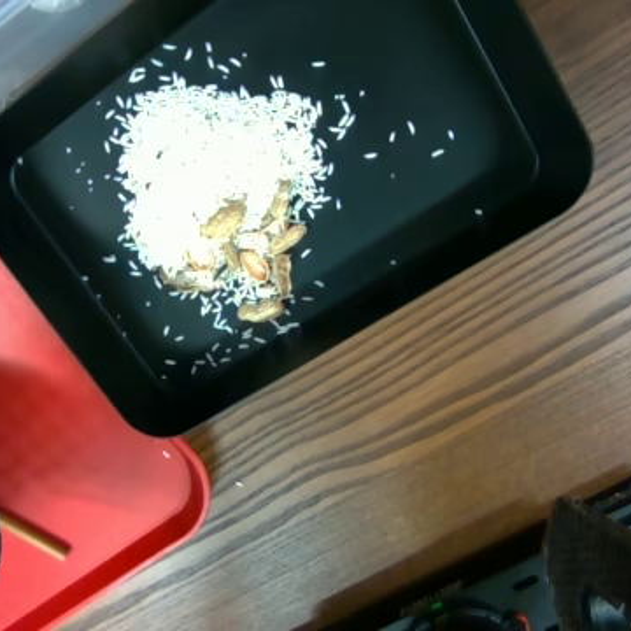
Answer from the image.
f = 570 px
Along the line the hand is pointing, how far ahead of the fingertips does the black tray at column 444, row 60 lie? Answer: 23.9 centimetres.
sideways move needed to align with the black tray at column 444, row 60? Answer: Right: 8.5 centimetres.
In the wrist camera's image, what's the vertical gap between the black tray at column 444, row 60 and the gripper's pointing direction? Answer: Up: 6.9 centimetres.
